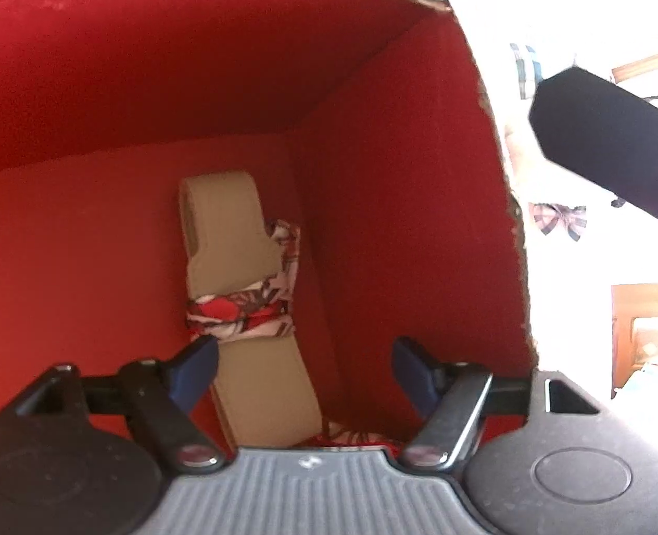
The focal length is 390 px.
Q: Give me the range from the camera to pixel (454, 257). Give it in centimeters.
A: Roughly 12.5 cm
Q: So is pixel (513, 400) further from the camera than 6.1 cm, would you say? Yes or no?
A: Yes
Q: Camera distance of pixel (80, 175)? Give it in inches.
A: Roughly 6.4 in
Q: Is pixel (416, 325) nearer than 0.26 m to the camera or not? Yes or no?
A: Yes
